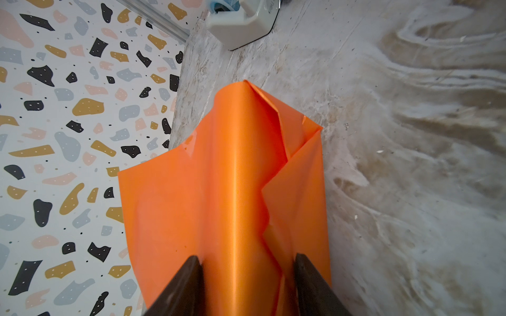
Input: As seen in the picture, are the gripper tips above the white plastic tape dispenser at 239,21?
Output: No.
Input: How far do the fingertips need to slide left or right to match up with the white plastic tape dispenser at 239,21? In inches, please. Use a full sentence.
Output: The lateral move that lines the hand up with the white plastic tape dispenser at 239,21 is 0.5 inches to the left.
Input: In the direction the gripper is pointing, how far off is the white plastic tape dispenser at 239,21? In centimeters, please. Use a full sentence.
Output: Along the tool axis, the white plastic tape dispenser at 239,21 sits beyond the tool tip by 21.7 centimeters.
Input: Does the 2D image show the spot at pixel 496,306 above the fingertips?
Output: No.
